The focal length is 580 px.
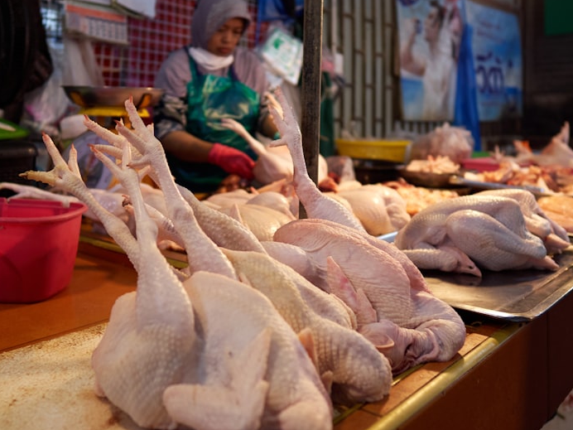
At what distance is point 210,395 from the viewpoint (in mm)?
795

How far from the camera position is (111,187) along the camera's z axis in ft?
8.48

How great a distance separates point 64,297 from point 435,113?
737cm

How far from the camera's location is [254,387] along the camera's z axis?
78cm

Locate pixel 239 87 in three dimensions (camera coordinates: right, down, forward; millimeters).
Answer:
(-347, -935, 4281)

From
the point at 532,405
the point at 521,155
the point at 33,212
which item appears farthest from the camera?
the point at 521,155

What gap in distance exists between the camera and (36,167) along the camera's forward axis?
274cm

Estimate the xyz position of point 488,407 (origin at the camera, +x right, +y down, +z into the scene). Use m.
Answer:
(0.42, 0.40, 1.23)

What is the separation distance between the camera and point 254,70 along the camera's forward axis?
478 centimetres

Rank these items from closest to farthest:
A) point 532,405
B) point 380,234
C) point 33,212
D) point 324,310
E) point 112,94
point 324,310 < point 532,405 < point 33,212 < point 380,234 < point 112,94

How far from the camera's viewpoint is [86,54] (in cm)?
435

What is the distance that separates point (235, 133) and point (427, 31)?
483 cm

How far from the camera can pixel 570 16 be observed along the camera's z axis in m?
9.91

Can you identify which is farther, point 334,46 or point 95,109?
point 334,46

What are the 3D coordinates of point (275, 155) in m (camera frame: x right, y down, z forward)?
(-0.06, -0.30, 2.99)

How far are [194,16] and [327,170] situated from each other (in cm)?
180

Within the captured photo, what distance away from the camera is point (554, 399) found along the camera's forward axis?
1.62 m

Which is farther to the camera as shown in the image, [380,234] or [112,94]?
[112,94]

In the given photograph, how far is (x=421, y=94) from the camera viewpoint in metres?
7.99

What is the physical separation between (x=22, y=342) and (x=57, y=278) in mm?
374

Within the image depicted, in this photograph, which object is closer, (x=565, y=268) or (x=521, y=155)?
(x=565, y=268)

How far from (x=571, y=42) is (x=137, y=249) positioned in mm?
10726

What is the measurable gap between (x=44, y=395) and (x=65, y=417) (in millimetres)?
100
